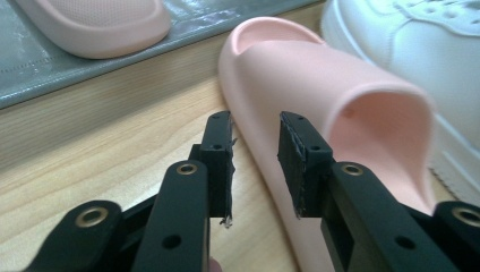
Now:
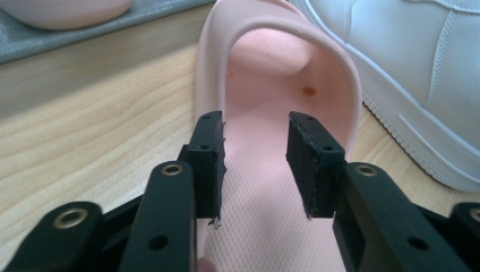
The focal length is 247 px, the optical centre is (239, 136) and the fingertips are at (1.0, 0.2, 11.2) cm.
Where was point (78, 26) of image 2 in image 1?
[119, 55]
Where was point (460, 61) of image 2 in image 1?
out of view
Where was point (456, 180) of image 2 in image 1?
out of view
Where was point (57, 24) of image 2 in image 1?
[99, 54]
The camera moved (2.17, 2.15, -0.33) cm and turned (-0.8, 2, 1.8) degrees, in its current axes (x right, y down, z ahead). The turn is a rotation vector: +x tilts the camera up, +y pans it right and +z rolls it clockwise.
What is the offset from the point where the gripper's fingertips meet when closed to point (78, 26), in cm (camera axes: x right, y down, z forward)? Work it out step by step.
Same point in image 1: (119, 55)
Lens distortion: small
Without the rotation = (119, 55) rotated by (0.8, -2, -1.8) degrees = (105, 54)
Shift in y = 54 − 26 = 28 px
Pixels from centre = 54 − 136 = -82 px
Depth = (focal length × move down − pixels from centre × move ahead) / shift = (247 × 2.15 − (-82) × (-0.33)) / 28 = (531.05 − 27.06) / 28 = 503.99 / 28 = 18.0 cm
Right of the camera ≈ -11.9 cm
Down from the camera ≈ -8.1 cm
From the fingertips = (right, down, depth) − fingertips = (-11.9, -8.1, 18.0) − (1.0, 0.2, 11.2) = (-12.9, -8.3, 6.8) cm
Would the fingertips close on that exact spot? no
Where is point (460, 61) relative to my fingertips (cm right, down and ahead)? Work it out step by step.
Same point in image 1: out of view, so can't triangulate
Depth by eye ≈ 15.9 cm
Right of the camera ≈ 14.4 cm
Down from the camera ≈ -4.8 cm
From the fingertips = (right, down, depth) − fingertips = (14.4, -4.8, 15.9) − (1.0, 0.2, 11.2) = (13.4, -5.0, 4.7) cm
Would the fingertips close on that exact spot? no
